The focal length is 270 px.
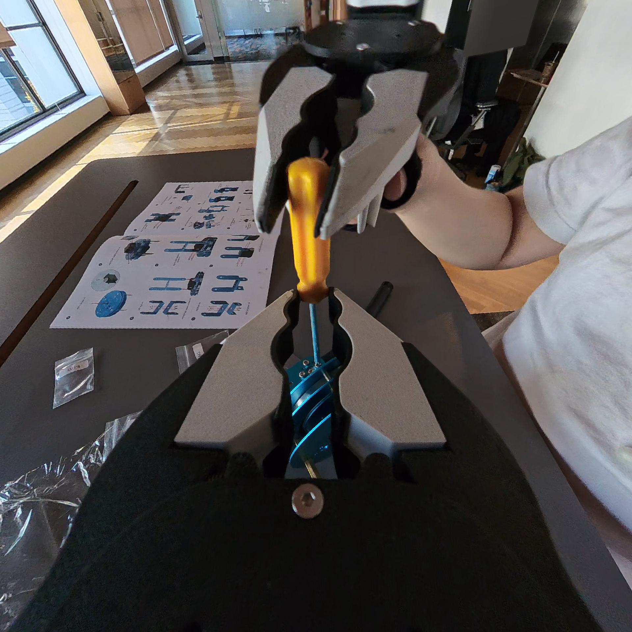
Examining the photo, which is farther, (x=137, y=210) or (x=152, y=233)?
(x=137, y=210)

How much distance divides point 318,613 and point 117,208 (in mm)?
709

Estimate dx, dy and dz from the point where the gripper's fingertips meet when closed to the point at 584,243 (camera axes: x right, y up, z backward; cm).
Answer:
(25.4, 5.4, -9.7)

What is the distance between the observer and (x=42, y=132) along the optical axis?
11.460ft

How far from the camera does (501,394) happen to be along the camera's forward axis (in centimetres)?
27.5

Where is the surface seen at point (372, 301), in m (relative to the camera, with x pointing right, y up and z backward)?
(0.074, 0.020, -0.346)

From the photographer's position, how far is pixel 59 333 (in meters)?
0.345

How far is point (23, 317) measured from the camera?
36.5 centimetres

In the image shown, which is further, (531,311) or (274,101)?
(531,311)

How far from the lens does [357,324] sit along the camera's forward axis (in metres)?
0.105

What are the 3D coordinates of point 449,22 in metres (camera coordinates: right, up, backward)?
(1.607, 3.546, -3.200)

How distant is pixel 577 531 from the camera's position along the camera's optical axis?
205mm

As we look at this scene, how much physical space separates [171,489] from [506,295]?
219.5 centimetres

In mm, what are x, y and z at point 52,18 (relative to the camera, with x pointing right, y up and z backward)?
(-3945, 4463, -3975)

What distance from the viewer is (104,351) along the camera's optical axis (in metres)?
0.325

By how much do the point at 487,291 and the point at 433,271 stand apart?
5.772 ft

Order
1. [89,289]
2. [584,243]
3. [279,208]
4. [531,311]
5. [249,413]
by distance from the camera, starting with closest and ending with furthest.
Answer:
[249,413] → [279,208] → [584,243] → [531,311] → [89,289]

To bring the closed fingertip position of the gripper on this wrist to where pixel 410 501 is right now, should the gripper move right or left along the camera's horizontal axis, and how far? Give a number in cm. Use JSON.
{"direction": "right", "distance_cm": 1.8}

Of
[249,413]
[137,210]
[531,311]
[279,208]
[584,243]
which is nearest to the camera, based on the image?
[249,413]

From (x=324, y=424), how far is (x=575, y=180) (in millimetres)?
336

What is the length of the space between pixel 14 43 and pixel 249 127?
284.8cm

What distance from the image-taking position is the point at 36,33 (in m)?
3.890

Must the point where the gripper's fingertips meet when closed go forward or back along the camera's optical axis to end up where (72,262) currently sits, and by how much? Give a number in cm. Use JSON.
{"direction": "forward", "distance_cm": 28.7}

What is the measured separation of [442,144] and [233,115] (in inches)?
148.77

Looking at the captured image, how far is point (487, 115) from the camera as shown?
8.234 feet

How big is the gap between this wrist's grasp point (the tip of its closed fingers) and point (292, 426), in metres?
0.091

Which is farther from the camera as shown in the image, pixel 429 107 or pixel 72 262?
pixel 72 262
